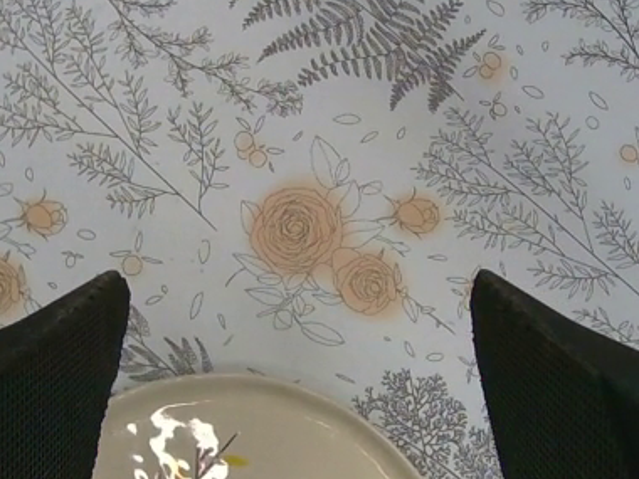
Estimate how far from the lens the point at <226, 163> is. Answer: 30.7 cm
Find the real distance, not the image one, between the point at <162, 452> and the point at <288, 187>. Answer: 13.0 cm
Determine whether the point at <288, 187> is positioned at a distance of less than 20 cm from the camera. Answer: No
